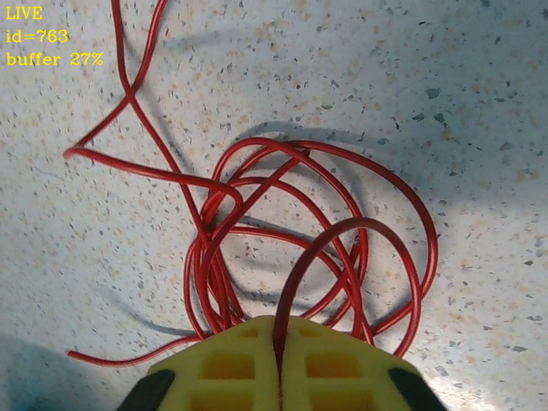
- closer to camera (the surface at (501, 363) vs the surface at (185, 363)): the surface at (185, 363)
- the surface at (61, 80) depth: 18cm
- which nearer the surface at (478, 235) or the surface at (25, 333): the surface at (478, 235)
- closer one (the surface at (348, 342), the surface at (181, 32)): the surface at (348, 342)
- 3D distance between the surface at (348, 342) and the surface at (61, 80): 20cm
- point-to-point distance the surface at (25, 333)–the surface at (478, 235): 30cm
